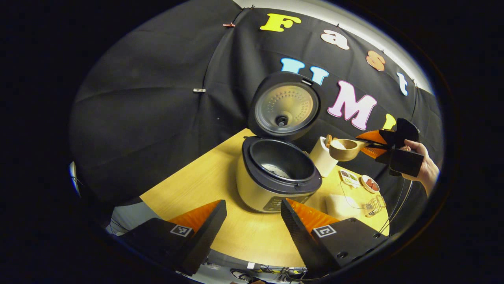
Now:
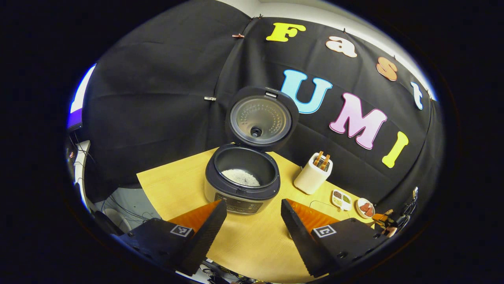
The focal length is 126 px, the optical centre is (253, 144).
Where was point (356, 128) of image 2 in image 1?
[351, 112]
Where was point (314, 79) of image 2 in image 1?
[311, 68]
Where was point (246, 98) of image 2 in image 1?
[276, 86]
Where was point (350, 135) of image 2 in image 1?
[346, 118]
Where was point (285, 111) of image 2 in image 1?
[314, 97]
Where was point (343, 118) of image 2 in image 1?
[339, 103]
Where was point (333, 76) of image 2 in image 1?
[328, 65]
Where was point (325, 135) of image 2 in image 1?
[323, 120]
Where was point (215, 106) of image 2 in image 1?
[204, 98]
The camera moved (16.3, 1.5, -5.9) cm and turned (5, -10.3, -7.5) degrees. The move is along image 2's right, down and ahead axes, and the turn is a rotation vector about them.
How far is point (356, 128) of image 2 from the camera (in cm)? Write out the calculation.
Same point in image 1: (351, 112)
Lens distortion: too large to triangulate
Estimated depth ≈ 57.8 cm
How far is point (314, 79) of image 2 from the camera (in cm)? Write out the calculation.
Same point in image 1: (311, 68)
Lens distortion: too large to triangulate
Estimated depth ≈ 63.7 cm
